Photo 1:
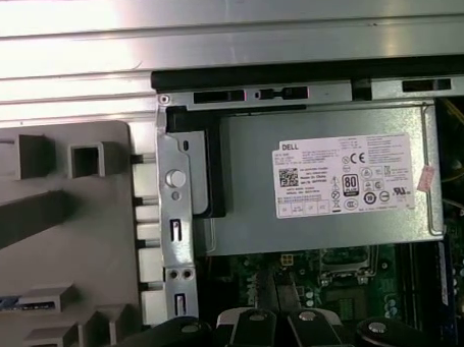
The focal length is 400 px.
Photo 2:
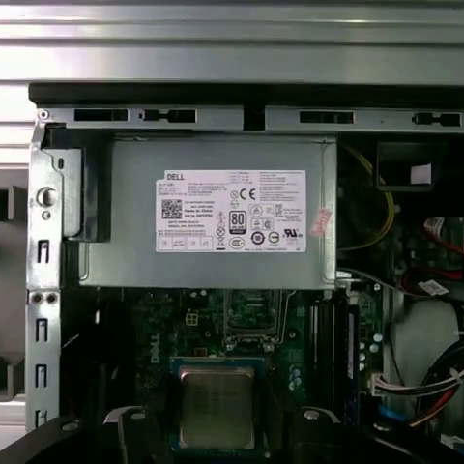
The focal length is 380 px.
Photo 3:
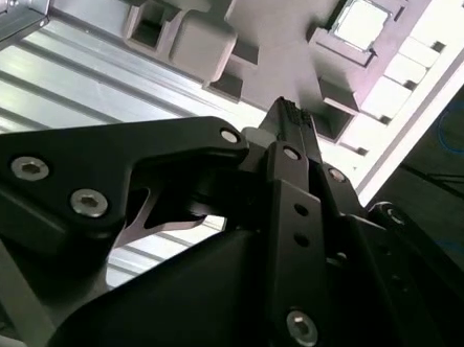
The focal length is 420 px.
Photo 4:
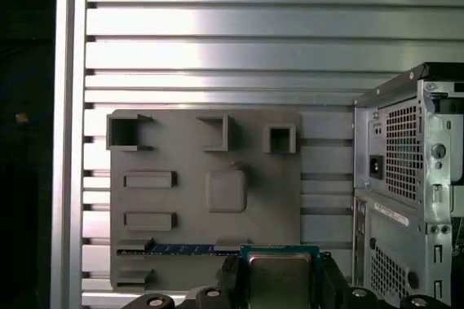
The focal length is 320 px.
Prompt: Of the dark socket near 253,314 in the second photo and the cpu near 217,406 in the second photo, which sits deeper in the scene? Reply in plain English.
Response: When the dark socket near 253,314 in the second photo and the cpu near 217,406 in the second photo are compared by camera distance, the farther is the dark socket.

